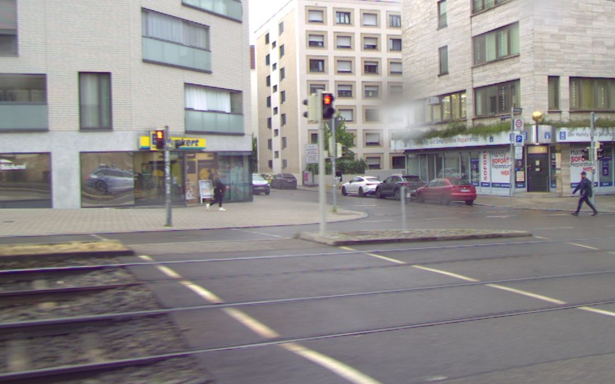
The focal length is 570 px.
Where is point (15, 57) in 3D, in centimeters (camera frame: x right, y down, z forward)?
(-1142, -507, 2180)

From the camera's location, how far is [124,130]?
23383 millimetres

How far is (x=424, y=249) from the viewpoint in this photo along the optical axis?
1031 centimetres

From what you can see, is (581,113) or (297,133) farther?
(297,133)

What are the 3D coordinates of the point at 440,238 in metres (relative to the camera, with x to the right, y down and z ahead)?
(2.63, 0.88, 11.53)

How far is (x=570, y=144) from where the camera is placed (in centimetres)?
3295

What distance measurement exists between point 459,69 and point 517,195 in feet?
37.1

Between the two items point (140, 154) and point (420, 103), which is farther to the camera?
point (140, 154)

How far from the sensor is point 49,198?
20104 millimetres

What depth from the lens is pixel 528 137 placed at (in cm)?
3375

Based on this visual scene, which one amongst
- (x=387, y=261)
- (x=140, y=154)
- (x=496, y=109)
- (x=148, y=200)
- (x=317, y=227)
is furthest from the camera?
(x=140, y=154)

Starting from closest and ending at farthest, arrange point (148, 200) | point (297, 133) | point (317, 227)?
point (317, 227) < point (148, 200) < point (297, 133)

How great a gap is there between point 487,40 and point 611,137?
8.99 meters

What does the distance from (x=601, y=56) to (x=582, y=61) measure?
141 centimetres

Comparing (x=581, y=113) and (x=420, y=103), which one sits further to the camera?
(x=420, y=103)

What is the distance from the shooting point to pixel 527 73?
31826 millimetres

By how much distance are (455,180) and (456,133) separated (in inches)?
301

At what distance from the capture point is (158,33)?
24.7m

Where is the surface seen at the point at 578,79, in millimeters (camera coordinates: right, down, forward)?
(15402, -6184, 32922)

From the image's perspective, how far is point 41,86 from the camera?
22337mm

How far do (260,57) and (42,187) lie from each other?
59377mm

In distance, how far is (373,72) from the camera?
68.3 meters

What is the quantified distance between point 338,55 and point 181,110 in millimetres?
43504
